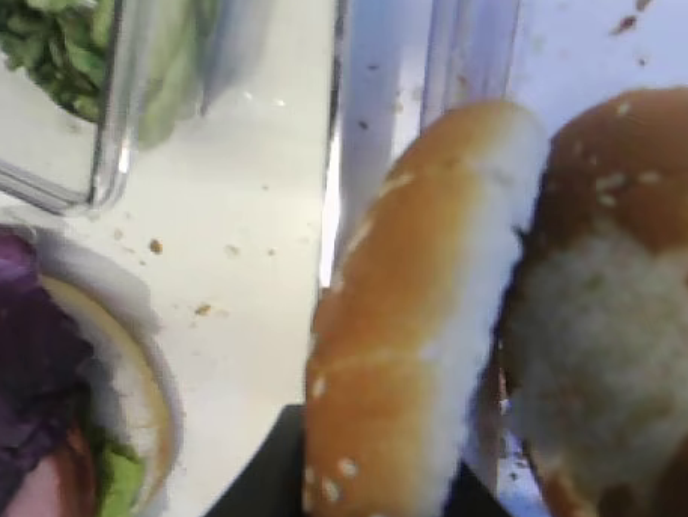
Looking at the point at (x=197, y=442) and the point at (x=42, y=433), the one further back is the point at (x=197, y=442).
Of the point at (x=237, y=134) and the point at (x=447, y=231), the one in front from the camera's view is the point at (x=447, y=231).
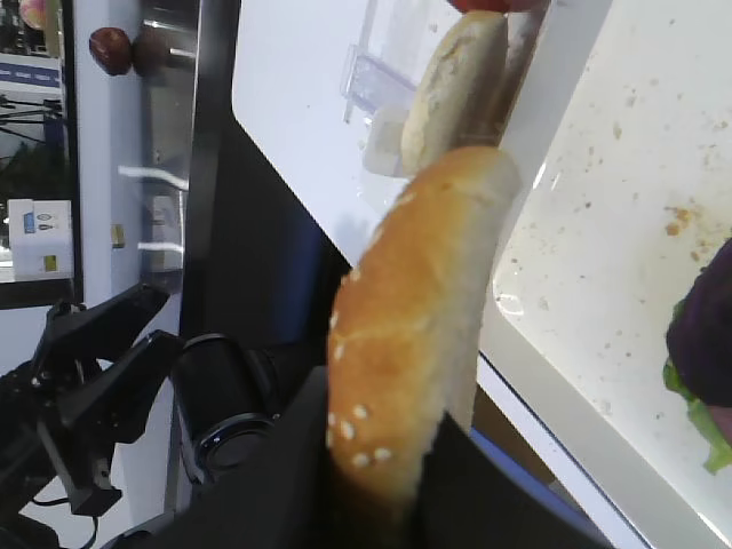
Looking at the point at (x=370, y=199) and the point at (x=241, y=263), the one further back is the point at (x=241, y=263).
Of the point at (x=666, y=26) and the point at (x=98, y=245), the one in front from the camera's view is the point at (x=666, y=26).
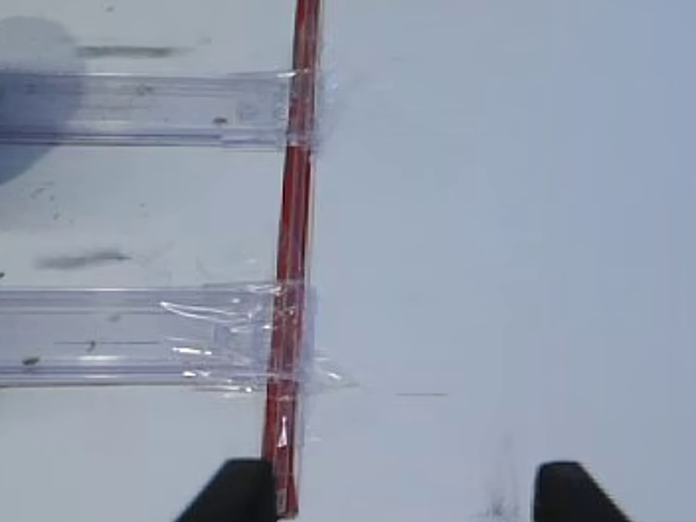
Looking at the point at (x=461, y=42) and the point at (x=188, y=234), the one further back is the point at (x=461, y=42).
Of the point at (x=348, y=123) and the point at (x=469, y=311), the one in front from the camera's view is the point at (x=469, y=311).
